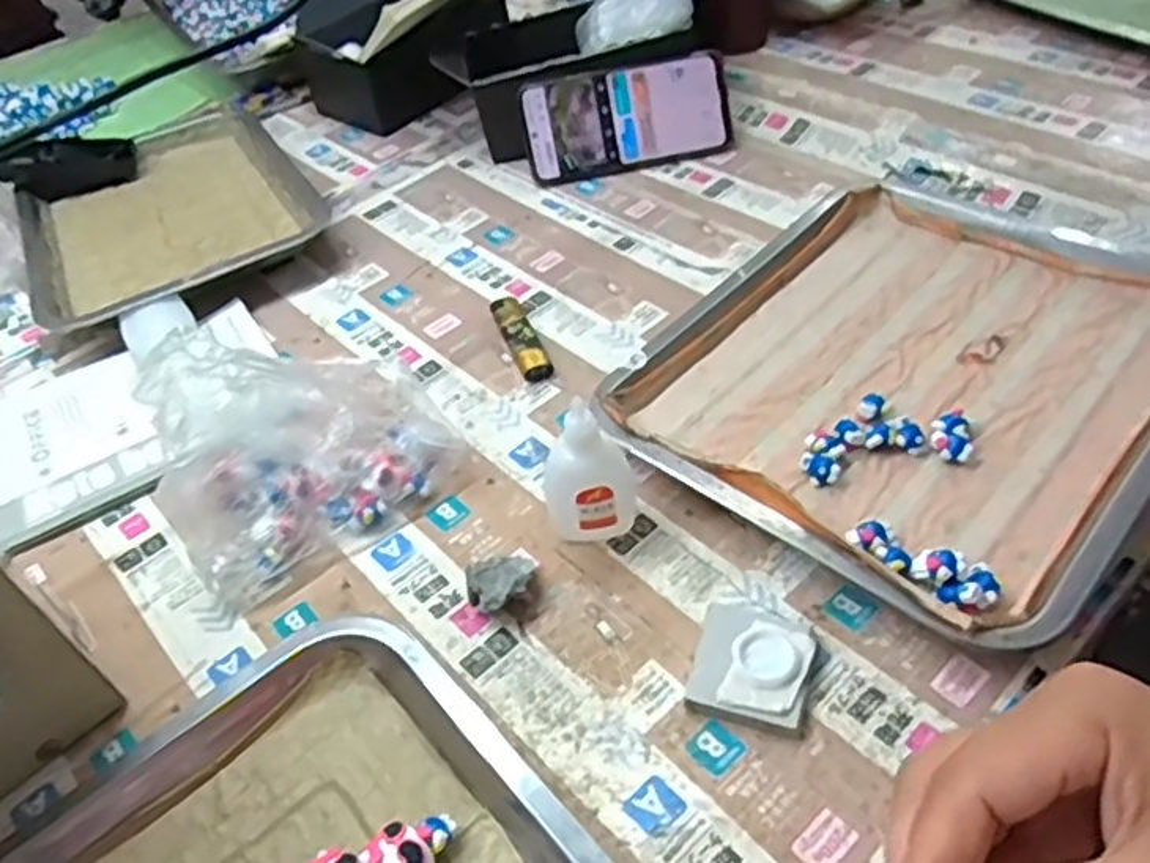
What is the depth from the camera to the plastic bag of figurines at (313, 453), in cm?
47.1
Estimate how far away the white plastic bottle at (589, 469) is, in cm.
44.3
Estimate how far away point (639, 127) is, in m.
0.714
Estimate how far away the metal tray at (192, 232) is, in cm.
72.8
